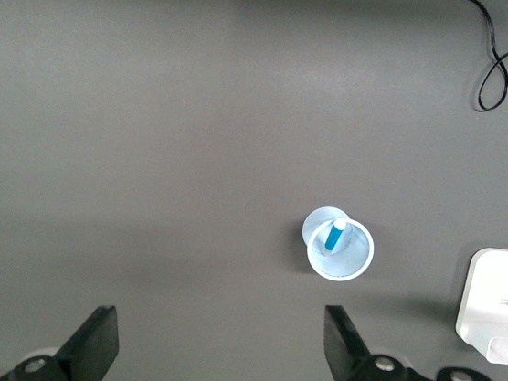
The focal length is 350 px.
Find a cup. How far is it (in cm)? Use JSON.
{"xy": [341, 253], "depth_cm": 56.3}
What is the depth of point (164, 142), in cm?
56.2
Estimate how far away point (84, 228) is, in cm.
59.3
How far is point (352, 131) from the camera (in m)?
0.55
